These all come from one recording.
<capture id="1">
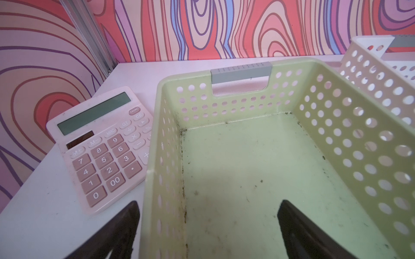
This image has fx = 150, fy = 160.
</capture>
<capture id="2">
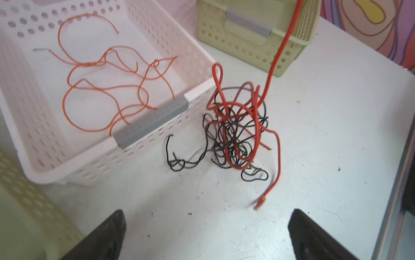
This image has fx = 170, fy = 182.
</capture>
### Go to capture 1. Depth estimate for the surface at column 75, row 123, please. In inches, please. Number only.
8.1

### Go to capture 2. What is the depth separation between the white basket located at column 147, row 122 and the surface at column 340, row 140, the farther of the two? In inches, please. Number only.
5.0

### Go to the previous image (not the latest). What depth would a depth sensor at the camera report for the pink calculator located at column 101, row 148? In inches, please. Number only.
7.6

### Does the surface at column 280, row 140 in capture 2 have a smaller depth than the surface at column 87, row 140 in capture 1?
No.

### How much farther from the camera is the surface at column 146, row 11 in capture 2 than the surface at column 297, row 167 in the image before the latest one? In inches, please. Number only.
3.7

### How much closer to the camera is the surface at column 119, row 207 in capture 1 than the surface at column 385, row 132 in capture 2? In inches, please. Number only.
5.8

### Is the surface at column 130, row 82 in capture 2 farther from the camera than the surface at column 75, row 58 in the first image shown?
No.

